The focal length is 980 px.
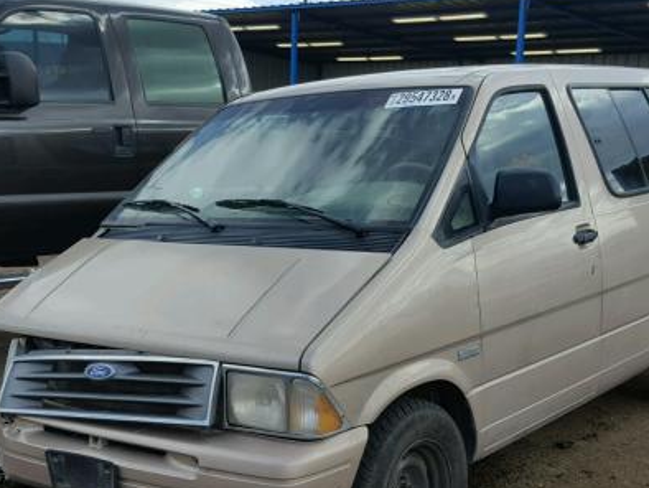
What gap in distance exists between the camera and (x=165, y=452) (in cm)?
304

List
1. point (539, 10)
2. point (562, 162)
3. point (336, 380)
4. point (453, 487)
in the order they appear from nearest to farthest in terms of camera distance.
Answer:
point (336, 380)
point (453, 487)
point (562, 162)
point (539, 10)

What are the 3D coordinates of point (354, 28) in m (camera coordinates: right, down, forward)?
(0.85, -5.94, 27.47)

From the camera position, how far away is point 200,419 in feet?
9.80

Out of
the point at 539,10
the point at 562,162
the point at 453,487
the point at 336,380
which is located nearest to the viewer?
the point at 336,380

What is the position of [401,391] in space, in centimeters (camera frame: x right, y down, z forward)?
(25, 48, 319)

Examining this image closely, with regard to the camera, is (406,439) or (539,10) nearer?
(406,439)

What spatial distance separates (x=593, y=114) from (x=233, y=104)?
1708 millimetres

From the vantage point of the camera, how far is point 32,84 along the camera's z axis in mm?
5547

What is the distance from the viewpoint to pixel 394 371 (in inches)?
125

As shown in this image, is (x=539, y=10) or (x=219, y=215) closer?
(x=219, y=215)

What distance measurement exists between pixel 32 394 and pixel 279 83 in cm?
3312

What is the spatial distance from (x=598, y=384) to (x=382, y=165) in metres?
1.58

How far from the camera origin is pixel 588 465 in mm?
4688

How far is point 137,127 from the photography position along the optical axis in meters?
6.36

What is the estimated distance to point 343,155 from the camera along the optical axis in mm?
3877

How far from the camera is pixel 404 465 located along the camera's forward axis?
3365 millimetres

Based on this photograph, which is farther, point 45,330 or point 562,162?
point 562,162

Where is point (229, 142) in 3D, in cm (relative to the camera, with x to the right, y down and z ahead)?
(-41, -44, 434)

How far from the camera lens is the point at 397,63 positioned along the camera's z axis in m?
34.1

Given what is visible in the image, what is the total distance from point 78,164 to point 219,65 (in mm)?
1351

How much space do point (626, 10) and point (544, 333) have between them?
819 inches

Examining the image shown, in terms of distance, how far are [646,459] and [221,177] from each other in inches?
99.3
